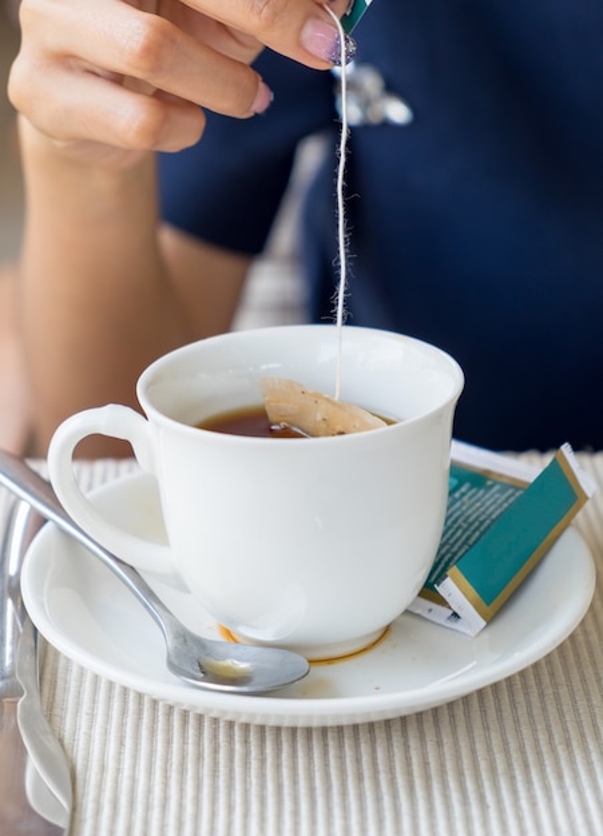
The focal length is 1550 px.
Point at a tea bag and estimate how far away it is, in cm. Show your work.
Position in the image: (313, 410)
Opposite edges: (264, 395), (385, 425)
Apparent size = sqrt((385 - 264)**2 + (425 - 395)**2) = 125 px
Physical size ~ 3.4 cm
Distance = focal length * physical size / apparent size = 1550 * 3.4 / 125 = 42.2 cm
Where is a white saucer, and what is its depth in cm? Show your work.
Position in the image: (332, 687)
Opposite edges: (27, 606), (548, 651)
Apparent size = sqrt((548 - 27)**2 + (651 - 606)**2) = 523 px
Physical size ~ 13.9 cm
Distance = focal length * physical size / apparent size = 1550 * 13.9 / 523 = 41.2 cm
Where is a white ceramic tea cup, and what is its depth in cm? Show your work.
Position in the image: (285, 493)
Opposite edges: (52, 473), (445, 489)
Apparent size = sqrt((445 - 52)**2 + (489 - 473)**2) = 393 px
Physical size ~ 10.2 cm
Distance = focal length * physical size / apparent size = 1550 * 10.2 / 393 = 40.2 cm
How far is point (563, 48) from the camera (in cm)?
62.5
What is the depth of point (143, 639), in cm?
41.9
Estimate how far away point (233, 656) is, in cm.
40.5
